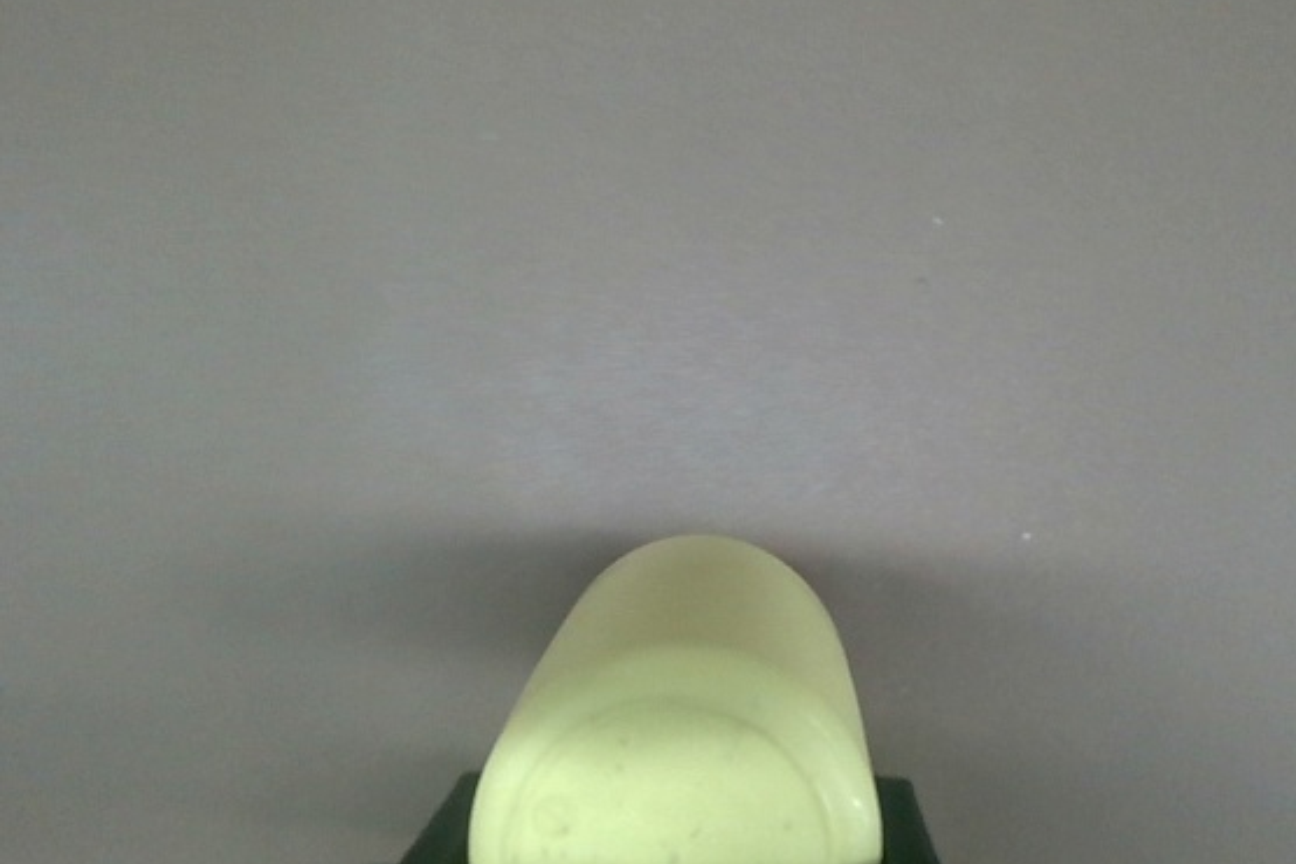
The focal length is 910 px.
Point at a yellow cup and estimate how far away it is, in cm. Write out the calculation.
Pixel: (677, 818)
Edge pixels: (476, 792), (872, 792)
Span in the image = 872 - 476 = 396 px
Real span: about 5.9 cm
Depth = focal length * real span / span in the image = 910 * 5.9 / 396 = 13.6 cm
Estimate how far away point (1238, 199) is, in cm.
23.0
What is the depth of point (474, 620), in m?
0.223
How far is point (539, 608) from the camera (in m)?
0.224
